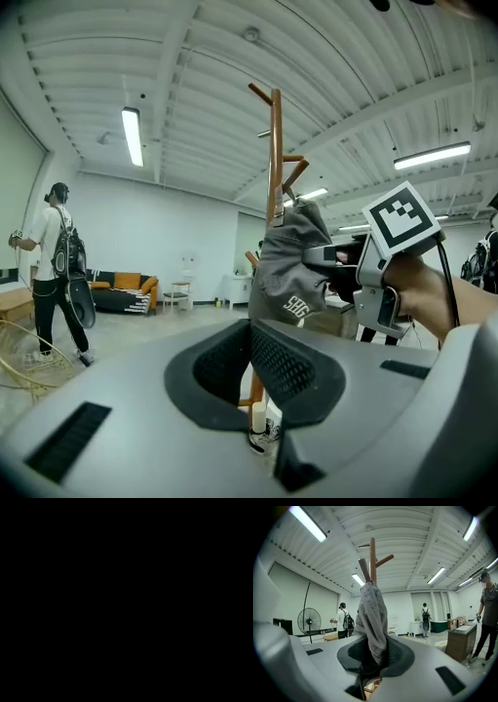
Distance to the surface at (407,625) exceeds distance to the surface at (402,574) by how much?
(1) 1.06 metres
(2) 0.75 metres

(1) 1.06 metres

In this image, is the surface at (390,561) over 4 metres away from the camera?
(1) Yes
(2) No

(2) No

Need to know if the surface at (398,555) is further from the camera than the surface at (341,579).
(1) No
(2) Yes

(1) No

